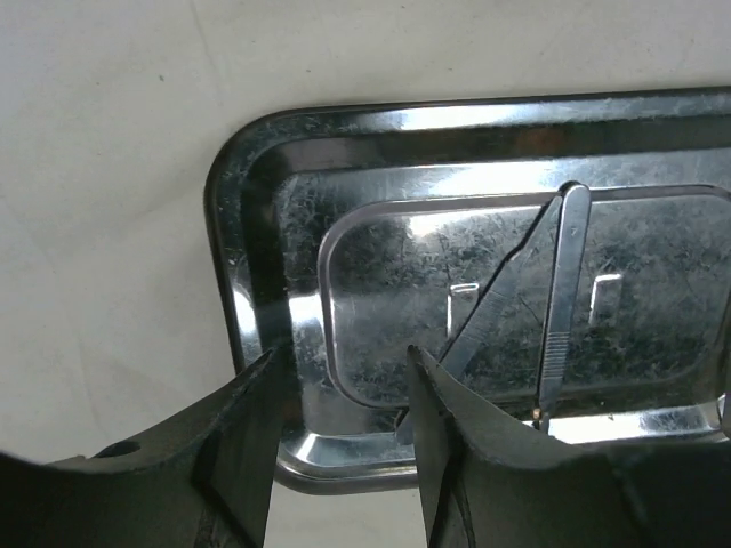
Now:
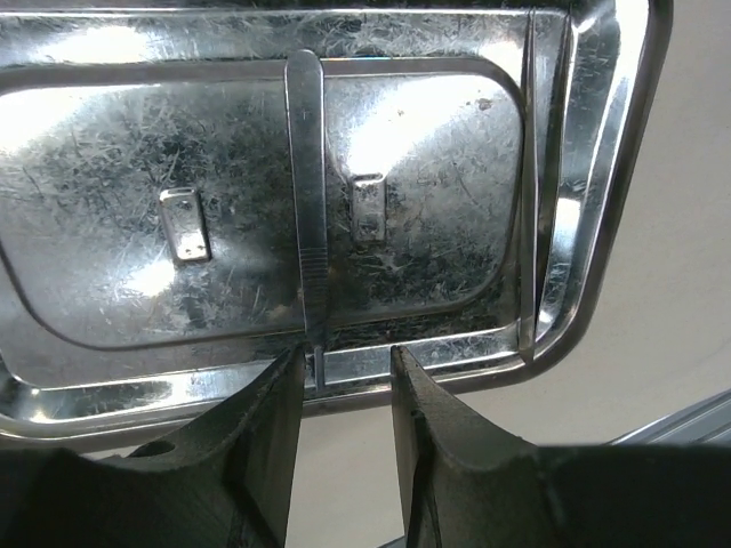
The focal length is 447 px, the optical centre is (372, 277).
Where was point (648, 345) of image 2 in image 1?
out of view
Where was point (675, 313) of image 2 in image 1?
out of view
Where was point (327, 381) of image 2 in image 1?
hidden
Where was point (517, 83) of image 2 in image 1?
out of view
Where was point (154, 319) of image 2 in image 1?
hidden
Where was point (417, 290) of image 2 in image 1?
[635, 368]
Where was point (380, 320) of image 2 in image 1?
[598, 392]
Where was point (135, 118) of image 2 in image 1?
[447, 234]
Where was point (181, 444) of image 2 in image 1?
on the gripper
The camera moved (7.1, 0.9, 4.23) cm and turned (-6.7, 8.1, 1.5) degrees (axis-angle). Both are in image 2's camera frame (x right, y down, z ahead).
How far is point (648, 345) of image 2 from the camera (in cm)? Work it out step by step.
Same point in image 1: out of view, so can't triangulate
Depth by eye ≈ 21.6 cm
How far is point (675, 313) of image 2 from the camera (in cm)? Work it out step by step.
Same point in image 1: out of view, so can't triangulate
Depth by eye ≈ 20.9 cm
